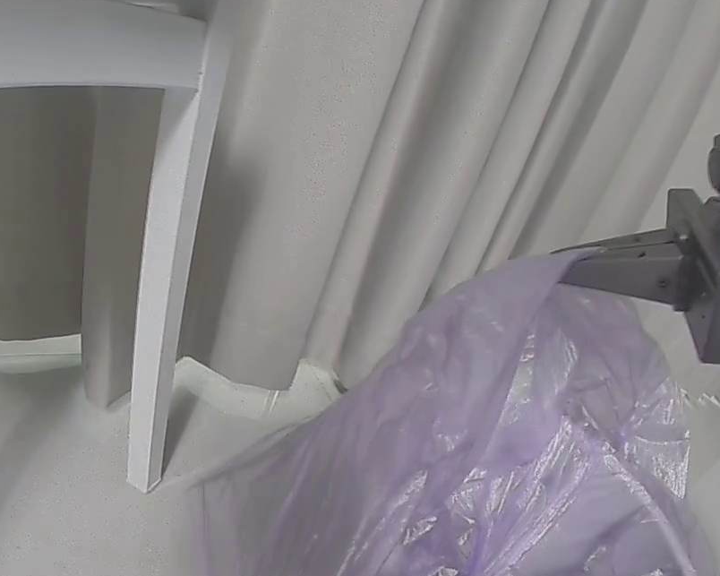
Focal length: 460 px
Question: I'm trying to figure out if the surface at 74,478 or the surface at 249,89 is closer to the camera. Which?
Answer: the surface at 74,478

Question: If I'm looking through this camera, how far away is the surface at 70,127? Measure in centimeters.
Answer: approx. 42.2 cm

Question: Next, the distance between the surface at 70,127 and the surface at 75,262. Measure in centimeters.
Answer: approx. 15.3 cm

Question: Range to the surface at 99,182? Measure in centimeters.
Answer: approx. 36.8 cm

